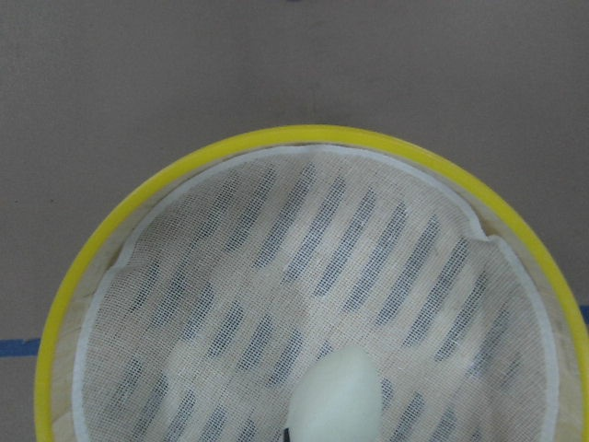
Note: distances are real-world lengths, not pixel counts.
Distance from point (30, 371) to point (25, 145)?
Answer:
0.127 m.
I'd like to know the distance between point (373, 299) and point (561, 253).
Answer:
0.099 m.
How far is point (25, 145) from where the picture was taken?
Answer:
0.236 m.
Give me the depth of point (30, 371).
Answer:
0.240 m.
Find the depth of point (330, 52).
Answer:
0.221 m.
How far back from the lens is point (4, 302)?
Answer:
0.240 m.
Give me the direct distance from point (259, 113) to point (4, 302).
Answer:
0.178 m.
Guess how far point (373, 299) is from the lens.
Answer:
0.217 m.
